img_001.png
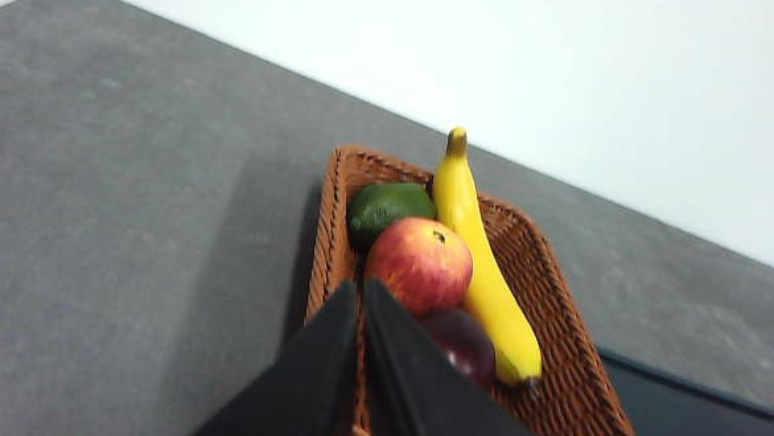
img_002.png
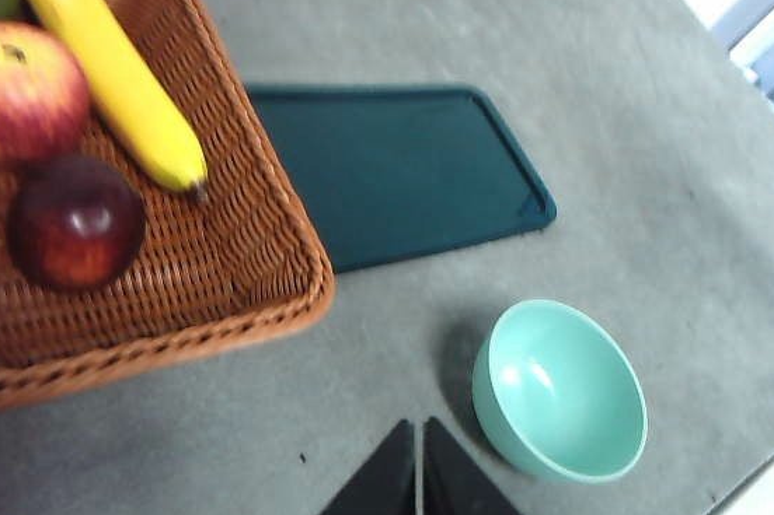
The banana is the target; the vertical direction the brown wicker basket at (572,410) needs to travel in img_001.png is up.
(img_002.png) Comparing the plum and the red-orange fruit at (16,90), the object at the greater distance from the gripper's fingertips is the red-orange fruit.
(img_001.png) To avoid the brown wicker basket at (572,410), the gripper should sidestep left.
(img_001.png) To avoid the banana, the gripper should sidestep left.
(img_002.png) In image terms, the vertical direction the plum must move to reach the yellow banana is up.
